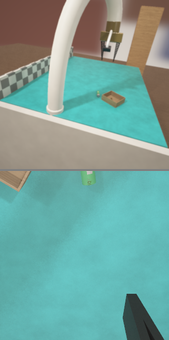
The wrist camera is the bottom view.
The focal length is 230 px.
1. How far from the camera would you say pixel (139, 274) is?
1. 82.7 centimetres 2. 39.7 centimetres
2
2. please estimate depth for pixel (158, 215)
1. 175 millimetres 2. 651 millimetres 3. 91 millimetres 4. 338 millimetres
4
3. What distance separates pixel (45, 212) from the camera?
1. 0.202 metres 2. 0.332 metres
2
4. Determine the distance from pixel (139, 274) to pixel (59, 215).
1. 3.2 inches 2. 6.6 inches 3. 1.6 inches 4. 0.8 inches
2
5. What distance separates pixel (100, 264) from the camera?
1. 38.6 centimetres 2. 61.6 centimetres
1
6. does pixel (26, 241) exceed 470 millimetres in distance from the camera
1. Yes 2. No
2
